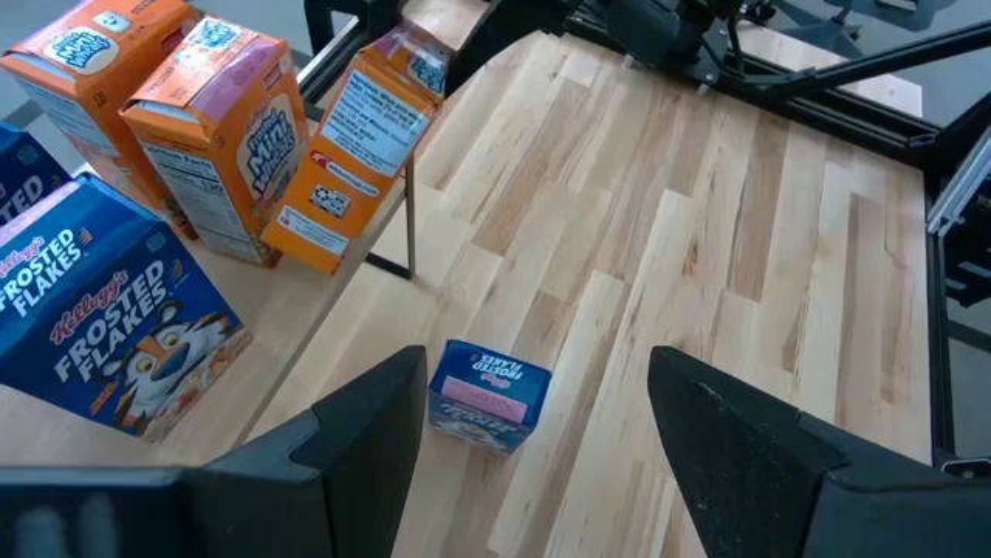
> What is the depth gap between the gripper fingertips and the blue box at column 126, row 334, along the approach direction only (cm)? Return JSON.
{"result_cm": 8.6}
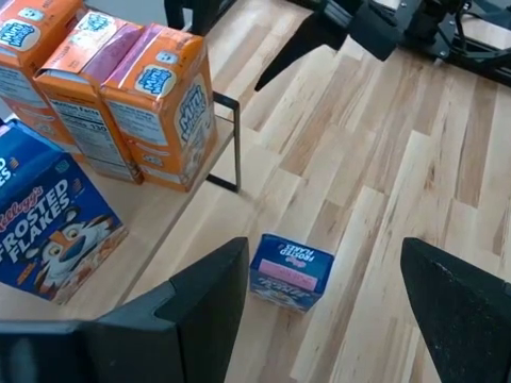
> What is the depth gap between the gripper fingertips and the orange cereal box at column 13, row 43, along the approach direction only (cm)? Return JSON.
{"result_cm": 13.6}
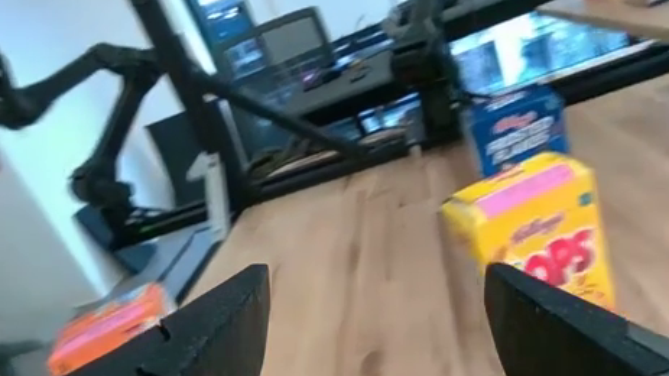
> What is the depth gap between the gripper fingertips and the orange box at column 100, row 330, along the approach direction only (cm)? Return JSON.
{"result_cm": 14.8}
